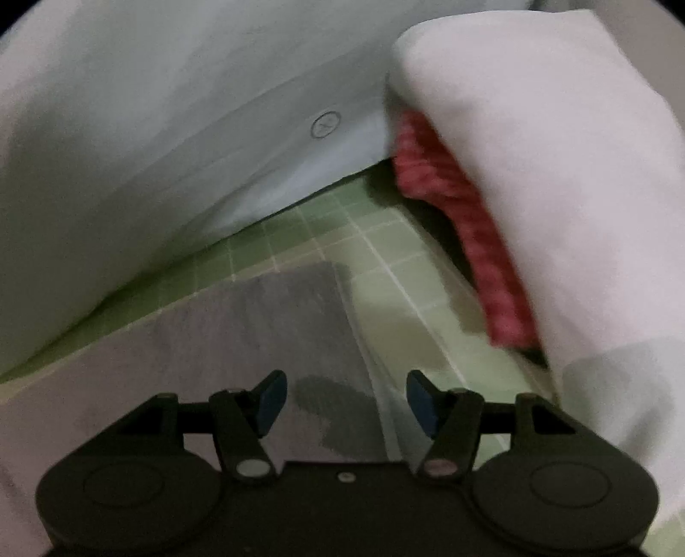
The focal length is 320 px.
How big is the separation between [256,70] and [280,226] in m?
0.15

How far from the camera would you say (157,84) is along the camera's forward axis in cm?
14.1

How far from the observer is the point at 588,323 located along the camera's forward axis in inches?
4.72

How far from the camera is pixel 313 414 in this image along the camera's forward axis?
0.17 metres

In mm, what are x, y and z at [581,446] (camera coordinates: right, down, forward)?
(54, 34, 55)

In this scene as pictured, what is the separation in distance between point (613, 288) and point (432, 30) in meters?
0.21

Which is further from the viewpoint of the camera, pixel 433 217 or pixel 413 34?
pixel 433 217

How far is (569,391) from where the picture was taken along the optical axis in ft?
0.44

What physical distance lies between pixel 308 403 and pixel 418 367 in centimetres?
6.7

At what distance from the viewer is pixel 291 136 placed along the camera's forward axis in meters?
0.23

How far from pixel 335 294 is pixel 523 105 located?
0.586 feet

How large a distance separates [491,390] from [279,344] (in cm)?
13.4

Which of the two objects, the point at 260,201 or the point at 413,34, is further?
the point at 260,201

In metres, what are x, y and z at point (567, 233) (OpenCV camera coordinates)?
(0.104, -0.032, 0.126)

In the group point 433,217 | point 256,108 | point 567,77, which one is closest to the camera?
point 567,77

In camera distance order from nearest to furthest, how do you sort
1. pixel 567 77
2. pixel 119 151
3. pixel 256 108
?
pixel 567 77, pixel 119 151, pixel 256 108

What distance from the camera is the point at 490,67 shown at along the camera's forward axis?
151mm

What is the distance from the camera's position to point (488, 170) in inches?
6.21

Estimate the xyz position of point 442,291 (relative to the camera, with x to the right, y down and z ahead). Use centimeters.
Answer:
(6.2, -0.6, 21.4)

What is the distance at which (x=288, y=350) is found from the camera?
201 mm

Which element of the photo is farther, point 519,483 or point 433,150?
point 433,150

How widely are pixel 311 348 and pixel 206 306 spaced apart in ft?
0.34

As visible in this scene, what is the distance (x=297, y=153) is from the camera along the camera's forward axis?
25.1 cm
